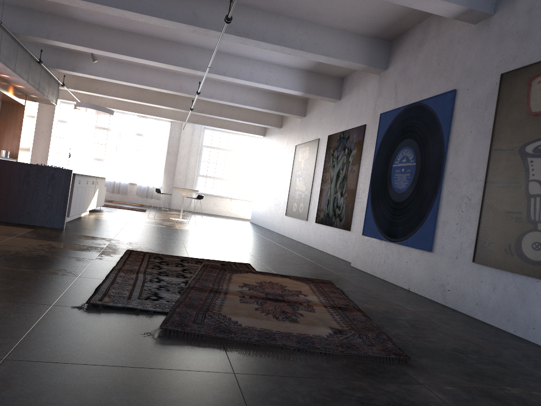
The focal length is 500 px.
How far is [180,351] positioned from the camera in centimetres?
285

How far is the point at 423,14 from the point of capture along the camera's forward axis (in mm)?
7295

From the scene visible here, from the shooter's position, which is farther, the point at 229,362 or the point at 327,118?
the point at 327,118

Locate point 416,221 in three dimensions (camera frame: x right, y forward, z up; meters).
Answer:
(2.02, 6.83, -0.25)

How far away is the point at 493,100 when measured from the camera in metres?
5.58

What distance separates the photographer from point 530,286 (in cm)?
461

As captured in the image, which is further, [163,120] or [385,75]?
[163,120]

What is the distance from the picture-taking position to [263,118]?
1701 cm

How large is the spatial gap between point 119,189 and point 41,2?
12475 millimetres

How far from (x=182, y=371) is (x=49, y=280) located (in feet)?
7.18

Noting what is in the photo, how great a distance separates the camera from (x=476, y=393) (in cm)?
283

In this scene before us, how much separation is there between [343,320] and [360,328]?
0.80 ft

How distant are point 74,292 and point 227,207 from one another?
18.8 metres

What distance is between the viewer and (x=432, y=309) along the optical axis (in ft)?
18.1

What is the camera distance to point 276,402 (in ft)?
7.58

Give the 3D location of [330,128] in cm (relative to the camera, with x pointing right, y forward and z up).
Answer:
(143, 1192, 178)

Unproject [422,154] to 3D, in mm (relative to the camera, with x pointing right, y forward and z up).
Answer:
(2128, 6951, 680)

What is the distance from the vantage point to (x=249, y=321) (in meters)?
3.64

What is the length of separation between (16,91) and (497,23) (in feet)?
35.5

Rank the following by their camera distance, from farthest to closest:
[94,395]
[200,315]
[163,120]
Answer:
1. [163,120]
2. [200,315]
3. [94,395]

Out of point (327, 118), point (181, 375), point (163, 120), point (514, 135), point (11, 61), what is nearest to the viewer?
point (181, 375)

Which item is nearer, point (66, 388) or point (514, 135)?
point (66, 388)

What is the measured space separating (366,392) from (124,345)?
1358 mm
